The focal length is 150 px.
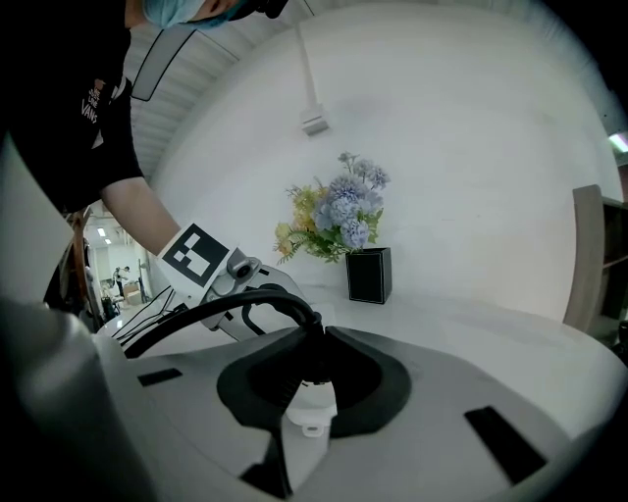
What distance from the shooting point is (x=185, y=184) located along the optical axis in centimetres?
87.7

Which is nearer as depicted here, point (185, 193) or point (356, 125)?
point (356, 125)

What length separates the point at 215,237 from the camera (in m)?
0.153

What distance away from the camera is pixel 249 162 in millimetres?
582

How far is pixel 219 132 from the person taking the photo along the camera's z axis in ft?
2.223

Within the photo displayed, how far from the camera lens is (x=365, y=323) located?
0.263m

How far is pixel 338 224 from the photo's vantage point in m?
0.230

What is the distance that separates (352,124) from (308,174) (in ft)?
0.748

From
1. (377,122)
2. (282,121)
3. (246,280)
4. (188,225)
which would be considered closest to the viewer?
(188,225)

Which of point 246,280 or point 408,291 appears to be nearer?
point 246,280

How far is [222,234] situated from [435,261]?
48.1cm

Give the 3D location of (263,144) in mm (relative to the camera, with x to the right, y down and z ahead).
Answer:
(-230, -465, 543)

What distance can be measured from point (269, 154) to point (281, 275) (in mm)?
562

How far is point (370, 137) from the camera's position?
379 mm

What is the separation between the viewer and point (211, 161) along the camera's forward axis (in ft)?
2.340

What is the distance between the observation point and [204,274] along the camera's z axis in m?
0.133

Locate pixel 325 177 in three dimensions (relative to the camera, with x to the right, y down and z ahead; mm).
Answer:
(29, -239, 452)

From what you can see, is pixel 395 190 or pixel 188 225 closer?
pixel 188 225

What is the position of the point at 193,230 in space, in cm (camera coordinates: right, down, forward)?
(-13.6, -2.3, 13.6)

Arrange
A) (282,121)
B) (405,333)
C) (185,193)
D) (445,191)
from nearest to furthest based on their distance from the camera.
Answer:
1. (405,333)
2. (445,191)
3. (282,121)
4. (185,193)

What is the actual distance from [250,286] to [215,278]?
0.152 ft

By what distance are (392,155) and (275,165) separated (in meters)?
0.425

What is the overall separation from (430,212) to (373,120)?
340 mm
